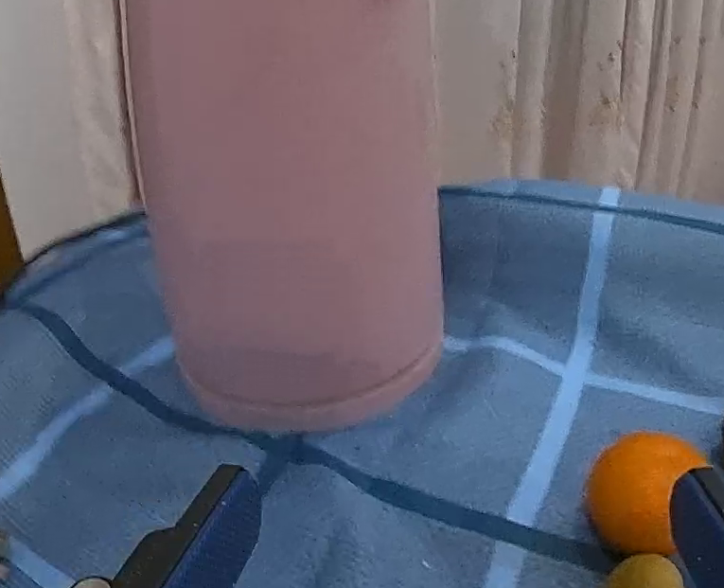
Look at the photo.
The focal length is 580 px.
**Could you figure out which of the point at (79, 505) and the point at (40, 147) is farther away?**
the point at (40, 147)

**What's the depth of the point at (589, 33) in this frame?**
112 cm

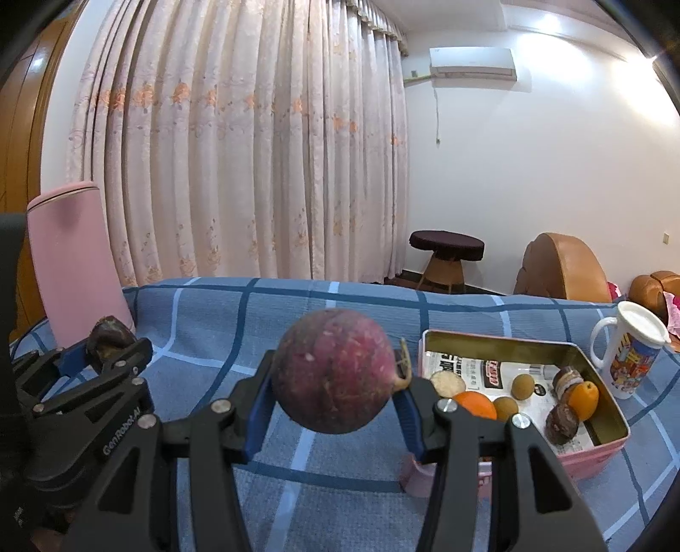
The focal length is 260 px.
**Could you figure out which of the point at (127, 393) and the point at (546, 211) is farther away?**
the point at (546, 211)

**What's the depth of the point at (153, 221) in this frame?**
79 cm

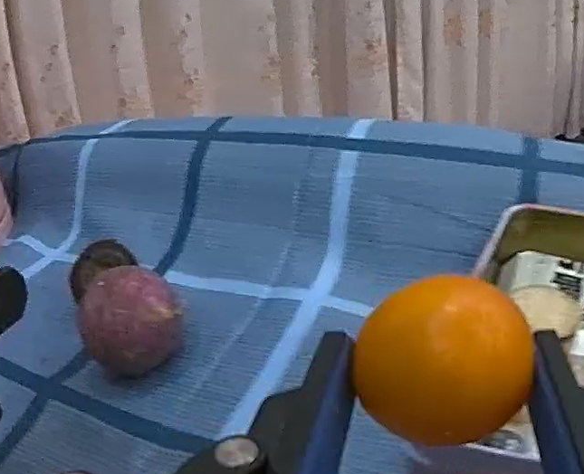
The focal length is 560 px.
**Could you figure out which of the point at (51, 374) and the point at (402, 355) is farther away?**
the point at (51, 374)

**What's the depth of the point at (73, 224) in this frame?**
40 cm

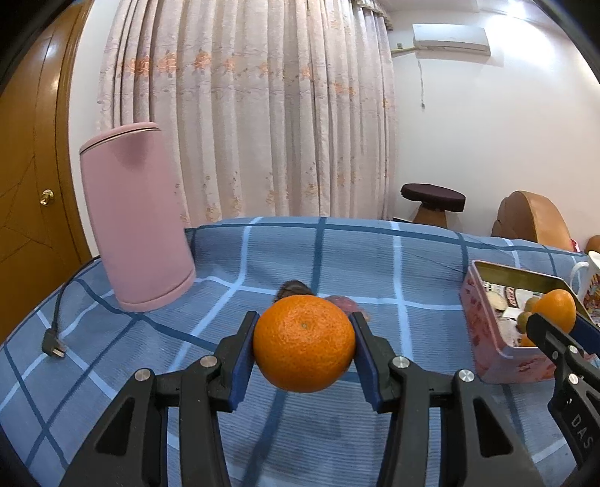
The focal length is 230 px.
**Could you figure out which of the point at (351, 332) and the point at (334, 388) is farther away?**
the point at (334, 388)

**What's the depth of the point at (252, 406) in this frame?**
15 cm

